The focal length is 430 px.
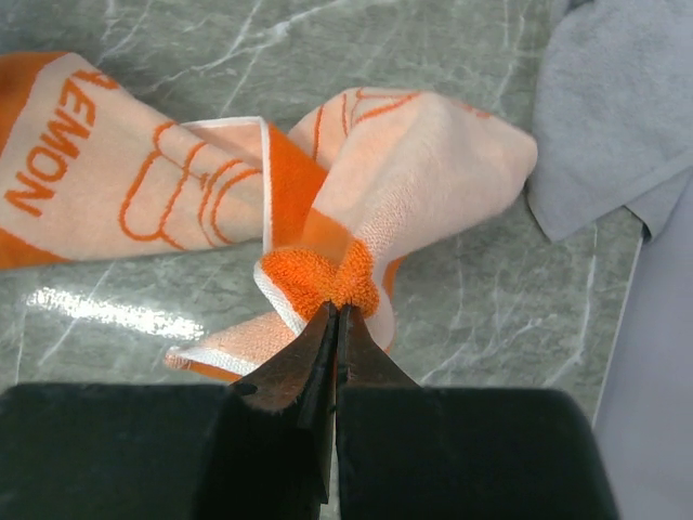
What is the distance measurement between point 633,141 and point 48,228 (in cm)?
49.1

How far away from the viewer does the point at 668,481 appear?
1.113 feet

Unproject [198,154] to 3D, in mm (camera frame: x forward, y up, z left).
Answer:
(307, 75, 113)

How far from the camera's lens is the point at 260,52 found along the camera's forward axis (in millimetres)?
364

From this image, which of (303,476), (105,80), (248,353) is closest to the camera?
(303,476)

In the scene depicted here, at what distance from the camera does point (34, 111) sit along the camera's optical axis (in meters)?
0.310

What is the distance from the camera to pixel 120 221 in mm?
333

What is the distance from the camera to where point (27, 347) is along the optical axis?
1.179 ft

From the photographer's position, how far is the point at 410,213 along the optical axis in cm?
16.5

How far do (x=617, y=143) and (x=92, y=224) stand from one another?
1.463ft

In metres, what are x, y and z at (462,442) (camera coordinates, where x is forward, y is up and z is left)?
(0.031, -0.014, -0.008)

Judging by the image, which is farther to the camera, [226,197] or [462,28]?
[462,28]

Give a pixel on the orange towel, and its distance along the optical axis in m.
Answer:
(412, 163), 0.174 m

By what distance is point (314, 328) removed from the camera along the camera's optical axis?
0.114m

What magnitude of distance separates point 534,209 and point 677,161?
5.19 inches

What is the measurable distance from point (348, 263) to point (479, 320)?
0.274 metres

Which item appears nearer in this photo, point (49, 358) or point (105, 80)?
point (105, 80)

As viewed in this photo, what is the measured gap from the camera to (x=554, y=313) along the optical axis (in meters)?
0.395
